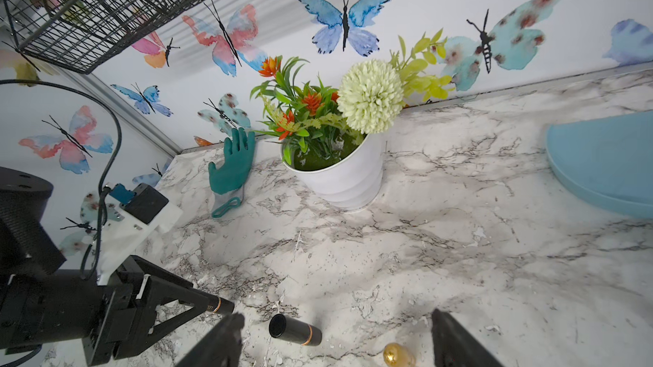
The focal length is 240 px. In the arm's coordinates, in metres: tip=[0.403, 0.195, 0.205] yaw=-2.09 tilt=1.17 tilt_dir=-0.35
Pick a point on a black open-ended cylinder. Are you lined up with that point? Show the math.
Black open-ended cylinder: at (288, 329)
Going straight down, the gripper lands at: (392, 362)
Offset right in the image: about -0.095 m
Offset up in the image: about 0.027 m
Image right, in the arm's axes = (cos(yaw), sin(yaw)) = (cos(-2.09), sin(-2.09)) = (-0.496, -0.868)
Image up, in the arm's axes = (-sin(yaw), cos(yaw)) = (0.868, -0.496)
Move = offset right * image right + offset up * image up = -0.095 * (-0.496, -0.868) + 0.027 * (0.868, -0.496) = (0.071, 0.069) m
Goal = tip + move = (0.403, 0.195) + (0.071, 0.069) = (0.474, 0.264) m
Length of the move = sqrt(0.071^2 + 0.069^2) = 0.099 m
Lined up (within 0.02 m)? 0.099 >= 0.02, so no
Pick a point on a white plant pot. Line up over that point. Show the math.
White plant pot: at (348, 183)
Going straight down, the gripper lands at: (392, 362)
Offset right in the image: about -0.024 m
Offset up in the image: about 0.165 m
Image right, in the arm's axes = (cos(yaw), sin(yaw)) = (cos(-2.09), sin(-2.09)) = (-0.496, -0.868)
Image up, in the arm's axes = (-sin(yaw), cos(yaw)) = (0.868, -0.496)
Move = offset right * image right + offset up * image up = -0.024 * (-0.496, -0.868) + 0.165 * (0.868, -0.496) = (0.155, -0.061) m
Goal = tip + move = (0.403, 0.195) + (0.155, -0.061) = (0.558, 0.134) m
Length of the move = sqrt(0.155^2 + (-0.061)^2) = 0.167 m
Lined up before the move (within 0.02 m)? 0.167 >= 0.02, so no
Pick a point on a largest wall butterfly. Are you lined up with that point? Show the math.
Largest wall butterfly: at (345, 22)
Going straight down, the gripper lands at: (392, 362)
Offset right in the image: about 0.008 m, after correcting for the viewing angle (in raw pixels, the point is left of the landing spot)
Offset up in the image: about 0.396 m
Image right, in the arm's axes = (cos(yaw), sin(yaw)) = (cos(-2.09), sin(-2.09)) = (-0.496, -0.868)
Image up, in the arm's axes = (-sin(yaw), cos(yaw)) = (0.868, -0.496)
Move = offset right * image right + offset up * image up = 0.008 * (-0.496, -0.868) + 0.396 * (0.868, -0.496) = (0.340, -0.203) m
Goal = tip + move = (0.403, 0.195) + (0.340, -0.203) = (0.743, -0.008) m
Length of the move = sqrt(0.340^2 + (-0.203)^2) = 0.396 m
Lined up (within 0.02 m)? 0.396 >= 0.02, so no
